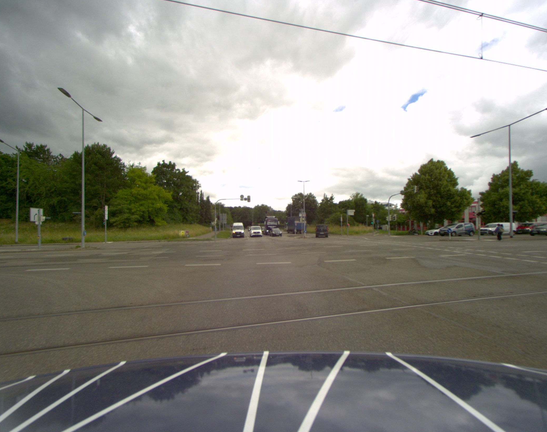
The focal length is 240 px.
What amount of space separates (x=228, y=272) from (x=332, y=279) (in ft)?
13.2

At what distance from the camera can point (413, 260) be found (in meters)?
14.2

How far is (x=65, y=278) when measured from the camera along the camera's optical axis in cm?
816

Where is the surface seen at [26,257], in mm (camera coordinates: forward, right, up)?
(14875, -16131, -2704)

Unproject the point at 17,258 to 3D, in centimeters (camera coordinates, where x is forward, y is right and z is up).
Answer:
(1458, -1641, -269)

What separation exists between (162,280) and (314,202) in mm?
65781

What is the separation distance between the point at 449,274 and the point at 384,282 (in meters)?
3.50

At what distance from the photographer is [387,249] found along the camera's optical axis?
22.3 m

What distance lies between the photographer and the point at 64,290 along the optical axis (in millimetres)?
6562

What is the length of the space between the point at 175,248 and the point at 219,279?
14.5 metres

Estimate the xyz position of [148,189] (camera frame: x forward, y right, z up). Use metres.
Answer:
(46.50, -24.64, 5.15)

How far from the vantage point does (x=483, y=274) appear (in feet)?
32.2

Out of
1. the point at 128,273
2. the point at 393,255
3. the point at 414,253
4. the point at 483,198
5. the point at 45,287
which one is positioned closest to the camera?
the point at 45,287

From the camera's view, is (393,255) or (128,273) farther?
(393,255)

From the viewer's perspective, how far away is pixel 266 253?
15.5 metres

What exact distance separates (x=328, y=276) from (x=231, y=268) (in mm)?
4055

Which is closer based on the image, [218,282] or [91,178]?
[218,282]

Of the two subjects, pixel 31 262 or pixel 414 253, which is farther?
pixel 414 253

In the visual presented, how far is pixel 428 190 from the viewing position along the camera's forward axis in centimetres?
3987

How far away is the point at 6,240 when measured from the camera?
27.3 meters

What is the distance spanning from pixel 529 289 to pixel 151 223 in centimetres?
5024

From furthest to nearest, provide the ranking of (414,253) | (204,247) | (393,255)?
(204,247) > (414,253) > (393,255)

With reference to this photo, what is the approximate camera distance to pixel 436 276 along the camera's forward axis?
9665 millimetres
